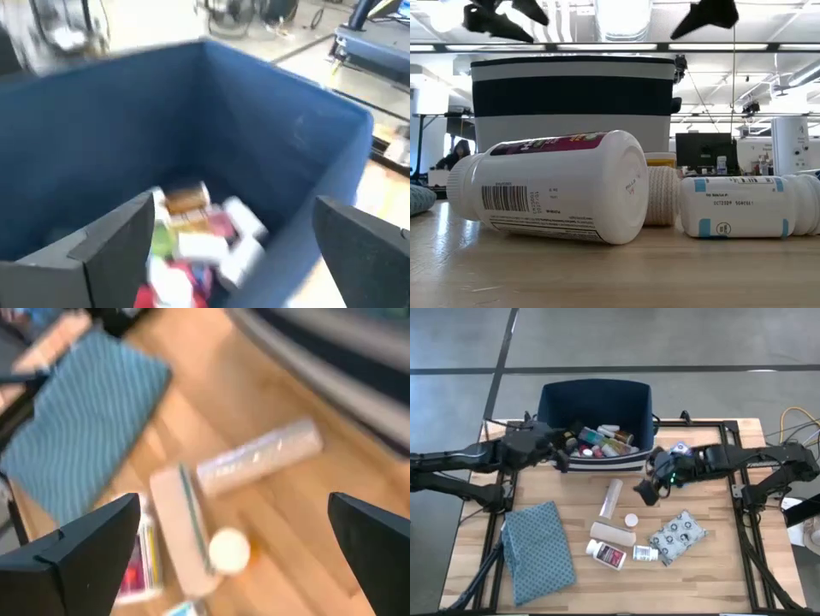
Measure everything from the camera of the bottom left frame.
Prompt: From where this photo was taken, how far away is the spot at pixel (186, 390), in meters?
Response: 0.456

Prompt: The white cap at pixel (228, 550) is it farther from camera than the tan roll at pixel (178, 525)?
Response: no

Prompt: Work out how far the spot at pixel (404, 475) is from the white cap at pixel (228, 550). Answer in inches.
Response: 8.6

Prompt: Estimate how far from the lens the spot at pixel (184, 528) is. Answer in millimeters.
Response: 347

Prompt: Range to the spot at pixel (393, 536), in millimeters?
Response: 75

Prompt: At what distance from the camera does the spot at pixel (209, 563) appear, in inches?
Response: 13.0

